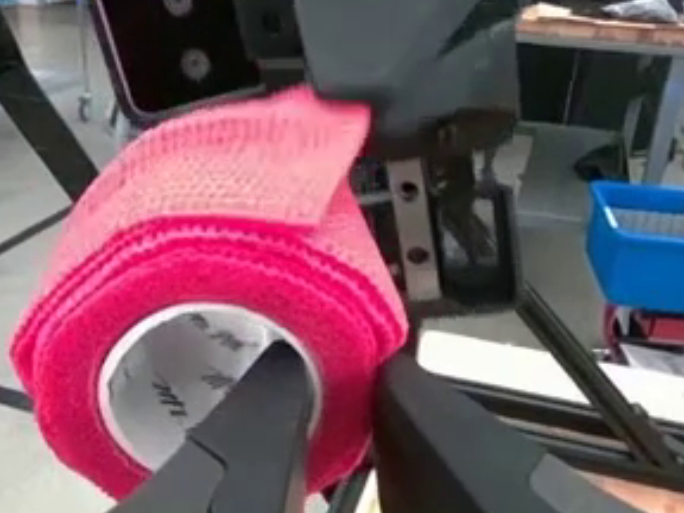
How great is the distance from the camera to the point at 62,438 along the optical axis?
10.2cm

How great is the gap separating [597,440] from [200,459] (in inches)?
26.06

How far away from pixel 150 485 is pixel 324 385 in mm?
40

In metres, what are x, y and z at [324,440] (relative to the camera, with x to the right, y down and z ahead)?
(-0.003, 0.025, 0.103)

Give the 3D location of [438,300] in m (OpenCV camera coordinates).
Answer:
(0.027, 0.013, 0.228)

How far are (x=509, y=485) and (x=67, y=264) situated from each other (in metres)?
0.07

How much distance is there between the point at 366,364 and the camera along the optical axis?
10.2 cm

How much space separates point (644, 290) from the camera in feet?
6.45

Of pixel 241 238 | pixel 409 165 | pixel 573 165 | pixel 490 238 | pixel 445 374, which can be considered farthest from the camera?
pixel 573 165

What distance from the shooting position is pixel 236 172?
0.363ft

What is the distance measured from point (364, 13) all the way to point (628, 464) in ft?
1.97

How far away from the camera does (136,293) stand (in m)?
0.10

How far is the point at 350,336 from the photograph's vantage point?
101 millimetres

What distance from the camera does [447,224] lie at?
22.6 centimetres

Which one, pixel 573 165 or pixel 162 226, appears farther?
pixel 573 165

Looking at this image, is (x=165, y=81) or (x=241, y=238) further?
(x=165, y=81)

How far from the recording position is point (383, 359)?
10.2 cm

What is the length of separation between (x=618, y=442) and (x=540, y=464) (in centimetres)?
65.7

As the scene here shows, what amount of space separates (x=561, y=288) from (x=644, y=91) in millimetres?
1134

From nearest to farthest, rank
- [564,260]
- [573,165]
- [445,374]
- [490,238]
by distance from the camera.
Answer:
[490,238], [445,374], [564,260], [573,165]

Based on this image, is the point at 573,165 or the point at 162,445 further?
the point at 573,165

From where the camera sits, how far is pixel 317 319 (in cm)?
10.0

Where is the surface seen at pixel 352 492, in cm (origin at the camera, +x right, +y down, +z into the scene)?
(0.7, 18.8, 61.8)
